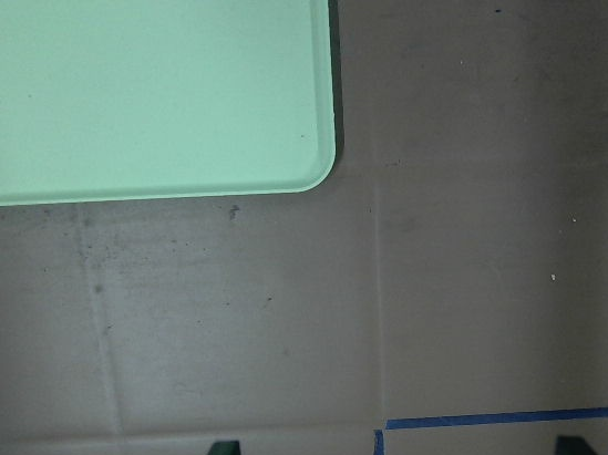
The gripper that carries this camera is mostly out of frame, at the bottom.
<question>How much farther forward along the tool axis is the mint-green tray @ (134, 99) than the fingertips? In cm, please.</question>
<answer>26.5 cm</answer>
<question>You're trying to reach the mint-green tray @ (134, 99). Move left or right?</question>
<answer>left</answer>
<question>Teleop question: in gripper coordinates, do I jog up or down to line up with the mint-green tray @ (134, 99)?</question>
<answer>up</answer>
